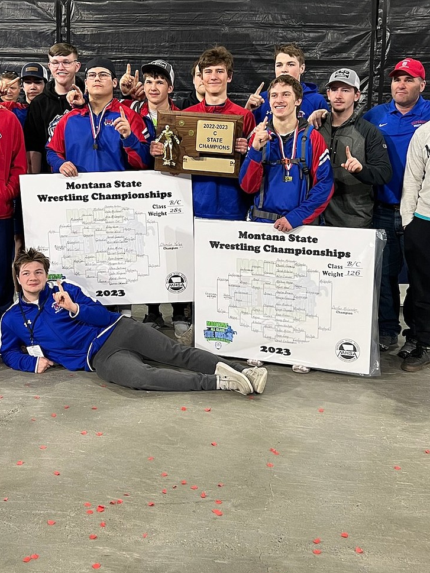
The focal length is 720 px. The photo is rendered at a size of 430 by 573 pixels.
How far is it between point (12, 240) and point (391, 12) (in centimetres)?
564

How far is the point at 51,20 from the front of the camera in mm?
9184

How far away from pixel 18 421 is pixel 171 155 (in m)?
2.01

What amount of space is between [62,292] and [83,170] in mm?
1156

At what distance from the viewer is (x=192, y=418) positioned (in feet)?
13.7

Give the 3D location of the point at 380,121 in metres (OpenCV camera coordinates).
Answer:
(1.21, -1.20, 5.20)

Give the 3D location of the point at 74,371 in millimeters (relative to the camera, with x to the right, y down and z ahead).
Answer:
(-929, 557, 4788)

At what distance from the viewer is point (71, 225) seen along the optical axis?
5258 mm

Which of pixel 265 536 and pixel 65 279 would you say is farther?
pixel 65 279

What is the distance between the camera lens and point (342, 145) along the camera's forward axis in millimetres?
4710

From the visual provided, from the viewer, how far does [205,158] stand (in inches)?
189

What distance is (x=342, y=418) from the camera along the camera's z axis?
13.8ft

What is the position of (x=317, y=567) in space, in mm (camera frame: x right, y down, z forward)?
(404, 1104, 2931)

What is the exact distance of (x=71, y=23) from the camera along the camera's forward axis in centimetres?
916

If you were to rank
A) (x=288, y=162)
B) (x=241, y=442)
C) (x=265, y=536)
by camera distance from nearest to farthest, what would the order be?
(x=265, y=536), (x=241, y=442), (x=288, y=162)

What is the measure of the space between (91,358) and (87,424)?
0.70 meters

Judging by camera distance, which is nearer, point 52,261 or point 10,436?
point 10,436

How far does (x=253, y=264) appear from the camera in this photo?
16.0 ft

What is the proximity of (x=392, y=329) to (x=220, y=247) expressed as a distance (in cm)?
141

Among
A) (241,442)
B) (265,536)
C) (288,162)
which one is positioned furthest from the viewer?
(288,162)

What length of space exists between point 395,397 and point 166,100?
2572mm

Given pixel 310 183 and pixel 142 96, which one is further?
pixel 142 96

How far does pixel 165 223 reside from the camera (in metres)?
5.27
